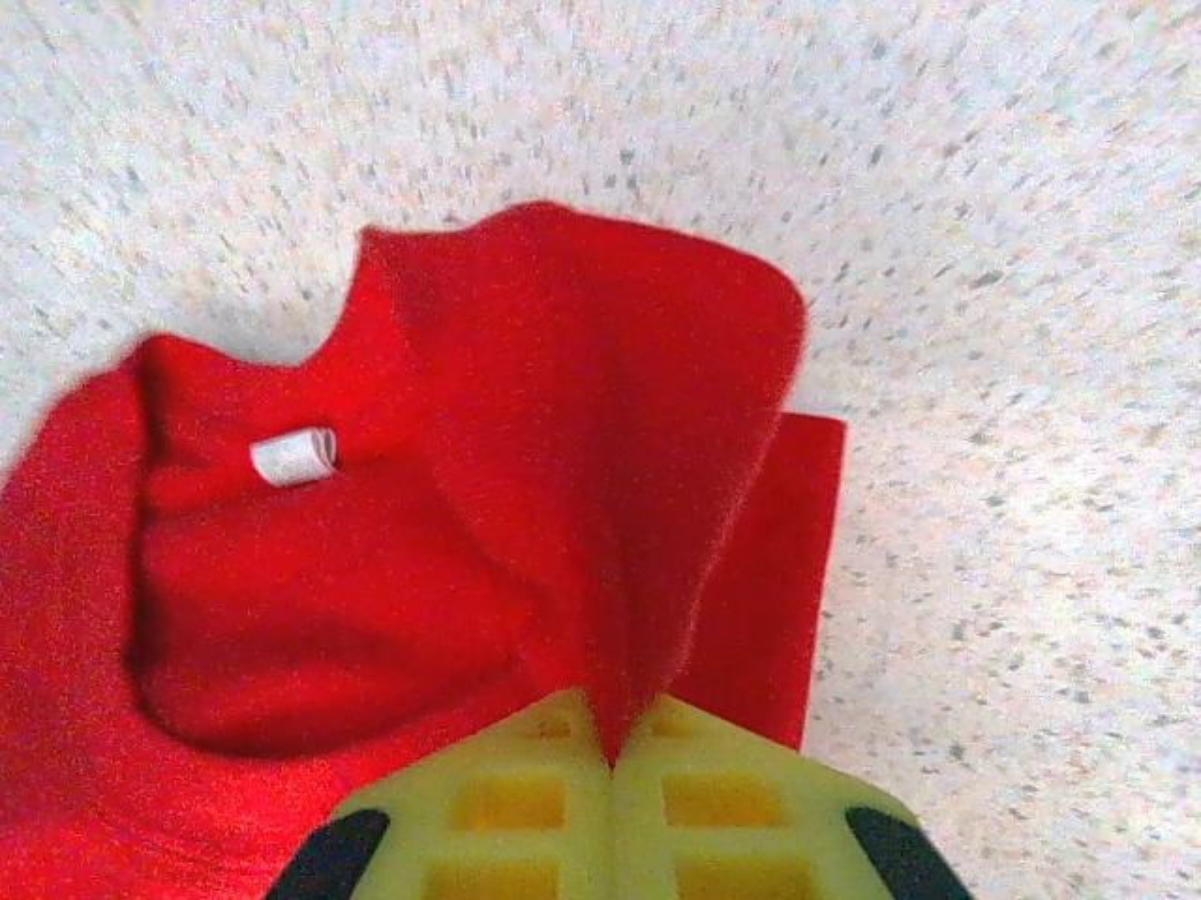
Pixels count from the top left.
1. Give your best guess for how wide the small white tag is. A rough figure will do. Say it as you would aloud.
fifteen millimetres
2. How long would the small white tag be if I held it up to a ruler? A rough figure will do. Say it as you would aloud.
twenty-five millimetres
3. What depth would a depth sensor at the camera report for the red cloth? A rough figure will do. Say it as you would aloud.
two hundred thirteen millimetres
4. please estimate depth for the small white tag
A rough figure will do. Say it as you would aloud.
two hundred thirteen millimetres
